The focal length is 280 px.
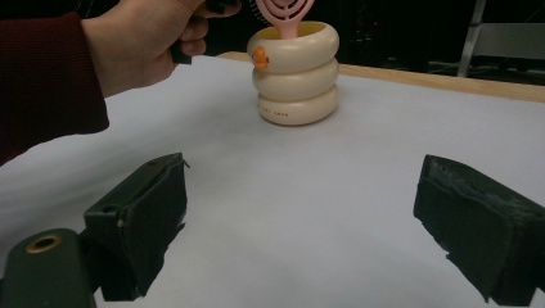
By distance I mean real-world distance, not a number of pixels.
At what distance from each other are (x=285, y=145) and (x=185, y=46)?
5.43 inches

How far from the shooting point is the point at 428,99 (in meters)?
0.342

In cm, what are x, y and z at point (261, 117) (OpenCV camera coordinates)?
(-1.4, -4.7, 36.3)

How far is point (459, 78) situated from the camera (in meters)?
0.421

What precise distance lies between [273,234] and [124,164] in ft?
0.678

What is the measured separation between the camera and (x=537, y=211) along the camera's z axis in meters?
0.059

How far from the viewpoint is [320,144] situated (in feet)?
0.971

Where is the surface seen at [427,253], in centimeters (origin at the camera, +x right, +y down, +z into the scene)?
(10.0, 6.5, 18.0)

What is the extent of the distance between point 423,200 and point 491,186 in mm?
21

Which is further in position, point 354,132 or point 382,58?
point 382,58

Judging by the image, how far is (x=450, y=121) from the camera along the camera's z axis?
0.976ft

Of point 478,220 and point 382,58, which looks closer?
point 478,220

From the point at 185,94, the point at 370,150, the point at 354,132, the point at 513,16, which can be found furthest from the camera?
the point at 513,16

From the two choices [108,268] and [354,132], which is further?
[354,132]

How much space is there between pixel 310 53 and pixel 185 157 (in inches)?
6.87

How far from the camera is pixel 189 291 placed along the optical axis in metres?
0.181

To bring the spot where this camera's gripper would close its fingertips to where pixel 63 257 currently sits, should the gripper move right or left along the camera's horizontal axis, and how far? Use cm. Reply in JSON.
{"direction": "left", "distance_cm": 4.9}

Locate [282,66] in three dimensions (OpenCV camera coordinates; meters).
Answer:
(0.010, -0.090, 0.286)

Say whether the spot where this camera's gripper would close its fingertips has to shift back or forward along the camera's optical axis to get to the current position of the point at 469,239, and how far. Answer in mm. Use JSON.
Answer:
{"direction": "back", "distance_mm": 42}

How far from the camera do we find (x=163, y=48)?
22.0 cm

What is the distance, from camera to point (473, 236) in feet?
0.226

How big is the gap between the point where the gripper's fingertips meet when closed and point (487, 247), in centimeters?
6.5

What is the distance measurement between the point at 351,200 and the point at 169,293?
0.488ft

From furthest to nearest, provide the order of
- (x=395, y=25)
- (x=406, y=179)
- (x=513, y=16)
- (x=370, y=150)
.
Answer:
1. (x=395, y=25)
2. (x=513, y=16)
3. (x=370, y=150)
4. (x=406, y=179)

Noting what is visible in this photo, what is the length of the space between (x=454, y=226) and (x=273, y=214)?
16.0 centimetres

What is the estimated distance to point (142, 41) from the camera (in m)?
0.207

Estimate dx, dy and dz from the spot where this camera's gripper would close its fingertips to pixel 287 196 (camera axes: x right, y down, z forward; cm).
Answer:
(0.4, 3.1, 12.7)
